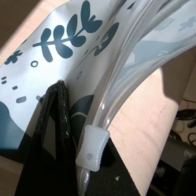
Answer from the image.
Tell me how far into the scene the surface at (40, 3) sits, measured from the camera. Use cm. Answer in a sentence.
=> The surface at (40, 3) has a depth from the camera of 26.7 cm.
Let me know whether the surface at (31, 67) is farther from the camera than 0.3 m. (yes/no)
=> No
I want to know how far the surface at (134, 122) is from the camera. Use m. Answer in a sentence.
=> Relative to the camera, the surface at (134, 122) sits at a depth of 0.270 m.
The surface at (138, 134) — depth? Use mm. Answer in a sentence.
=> Measured from the camera, the surface at (138, 134) is 268 mm away.
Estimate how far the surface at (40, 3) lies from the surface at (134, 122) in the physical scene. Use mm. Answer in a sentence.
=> The surface at (134, 122) and the surface at (40, 3) are 165 mm apart.
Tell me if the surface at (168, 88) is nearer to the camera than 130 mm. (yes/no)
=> No
